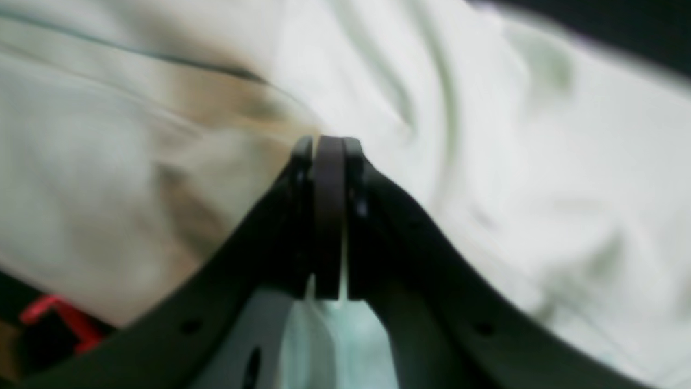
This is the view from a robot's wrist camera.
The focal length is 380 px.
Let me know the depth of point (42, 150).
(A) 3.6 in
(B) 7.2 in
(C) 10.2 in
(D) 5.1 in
B
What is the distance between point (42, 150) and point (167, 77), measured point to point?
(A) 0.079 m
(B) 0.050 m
A
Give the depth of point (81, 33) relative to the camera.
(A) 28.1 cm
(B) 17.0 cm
B
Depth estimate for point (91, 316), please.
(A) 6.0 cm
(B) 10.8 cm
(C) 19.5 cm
C
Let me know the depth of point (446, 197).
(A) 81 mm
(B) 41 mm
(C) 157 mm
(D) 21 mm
C
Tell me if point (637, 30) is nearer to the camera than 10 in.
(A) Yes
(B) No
A
